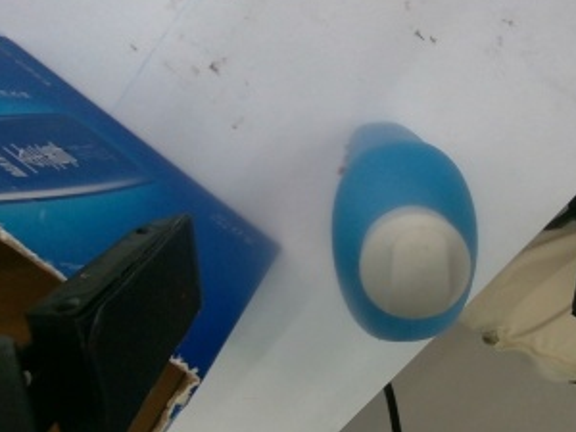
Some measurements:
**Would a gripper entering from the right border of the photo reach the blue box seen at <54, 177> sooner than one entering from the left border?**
No.

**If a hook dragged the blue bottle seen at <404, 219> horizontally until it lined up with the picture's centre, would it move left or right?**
Left.

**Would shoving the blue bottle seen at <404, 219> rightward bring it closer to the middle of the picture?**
No.

